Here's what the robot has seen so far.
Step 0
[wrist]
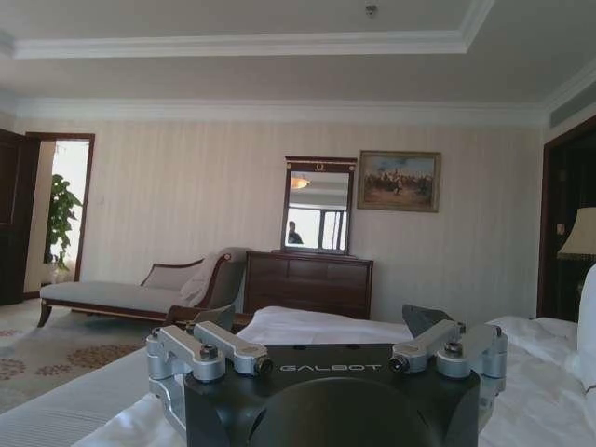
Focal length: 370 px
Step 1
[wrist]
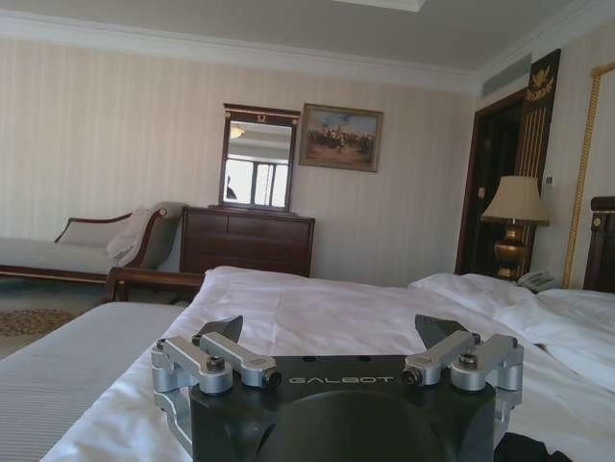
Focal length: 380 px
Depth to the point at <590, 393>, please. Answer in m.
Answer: 0.87
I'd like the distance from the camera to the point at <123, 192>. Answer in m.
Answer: 3.71
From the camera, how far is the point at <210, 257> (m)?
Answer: 3.34
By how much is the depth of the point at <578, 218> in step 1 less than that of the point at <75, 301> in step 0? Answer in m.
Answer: 1.05
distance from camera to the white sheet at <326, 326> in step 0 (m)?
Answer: 1.50
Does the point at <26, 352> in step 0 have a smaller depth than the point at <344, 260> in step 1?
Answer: Yes
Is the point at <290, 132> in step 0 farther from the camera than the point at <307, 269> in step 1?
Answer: Yes
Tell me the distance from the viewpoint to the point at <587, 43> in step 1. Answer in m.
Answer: 2.45
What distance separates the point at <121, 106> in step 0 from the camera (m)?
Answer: 4.25
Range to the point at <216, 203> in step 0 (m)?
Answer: 4.01
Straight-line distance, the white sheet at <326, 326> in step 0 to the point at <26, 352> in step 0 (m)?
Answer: 2.54
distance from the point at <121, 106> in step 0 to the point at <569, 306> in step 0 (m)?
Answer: 5.02
